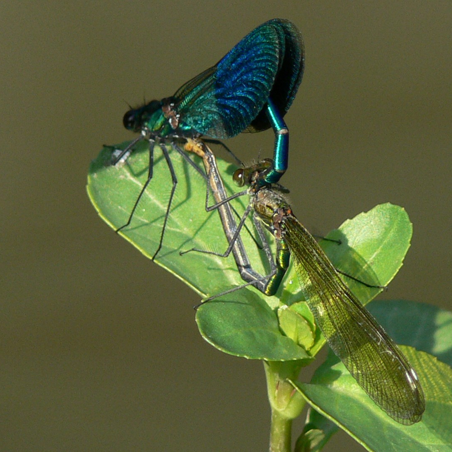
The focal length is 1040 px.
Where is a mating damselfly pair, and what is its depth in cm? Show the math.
Location: (266, 209)
Endpoints: (193, 78), (404, 423)
Apparent size = sqrt((404 - 193)**2 + (423 - 78)**2) = 404 px
True size ~ 5.2 cm
Depth = focal length * true size / apparent size = 1040 * 5.2 / 404 = 13.4 cm
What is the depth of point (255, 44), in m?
0.136
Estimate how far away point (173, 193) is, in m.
0.125
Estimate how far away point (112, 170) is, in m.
0.129
